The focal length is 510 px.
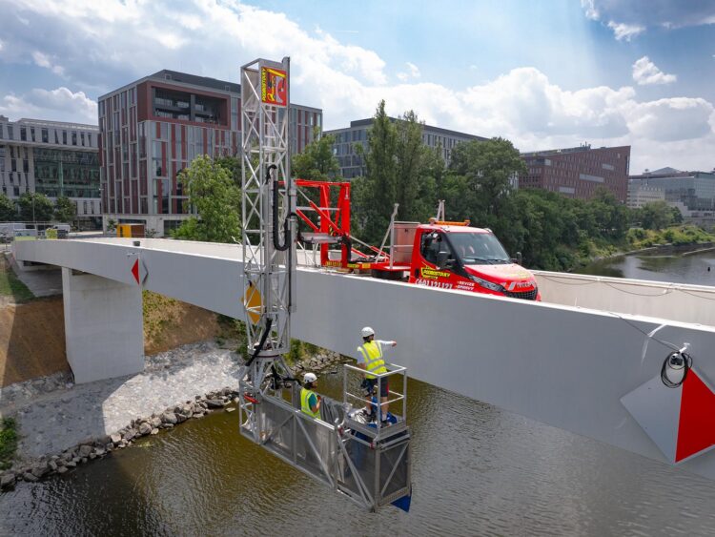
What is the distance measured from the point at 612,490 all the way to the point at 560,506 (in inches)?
82.6

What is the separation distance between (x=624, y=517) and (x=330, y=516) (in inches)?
332

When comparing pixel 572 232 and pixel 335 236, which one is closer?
pixel 335 236

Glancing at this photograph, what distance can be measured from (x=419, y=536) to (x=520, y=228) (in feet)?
146

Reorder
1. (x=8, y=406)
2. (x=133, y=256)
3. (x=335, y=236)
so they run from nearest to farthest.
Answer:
1. (x=335, y=236)
2. (x=133, y=256)
3. (x=8, y=406)

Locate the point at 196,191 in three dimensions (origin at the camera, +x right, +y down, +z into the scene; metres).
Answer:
(-11.71, -5.63, 36.97)

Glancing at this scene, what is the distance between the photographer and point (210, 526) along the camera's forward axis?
585 inches

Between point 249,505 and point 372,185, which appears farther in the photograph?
point 372,185

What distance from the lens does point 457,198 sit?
175 ft

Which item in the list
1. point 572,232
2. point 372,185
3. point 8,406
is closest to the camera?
point 8,406

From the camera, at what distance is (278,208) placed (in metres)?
10.4

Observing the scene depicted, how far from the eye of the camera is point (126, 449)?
64.5 feet

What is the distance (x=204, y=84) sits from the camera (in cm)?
7056

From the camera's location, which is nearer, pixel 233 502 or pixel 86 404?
pixel 233 502

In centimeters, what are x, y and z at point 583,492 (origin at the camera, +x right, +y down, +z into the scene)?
(702, 694, 1572)

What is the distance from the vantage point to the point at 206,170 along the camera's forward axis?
3669 cm

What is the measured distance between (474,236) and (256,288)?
4.91 m

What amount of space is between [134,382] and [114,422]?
3.42 metres

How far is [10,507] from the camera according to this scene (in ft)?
52.3

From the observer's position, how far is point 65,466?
18156 mm

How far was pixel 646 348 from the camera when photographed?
5.95 metres

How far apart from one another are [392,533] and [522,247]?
48206 millimetres

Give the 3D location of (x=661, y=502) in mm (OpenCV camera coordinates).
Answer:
(9044, 6957, 15109)
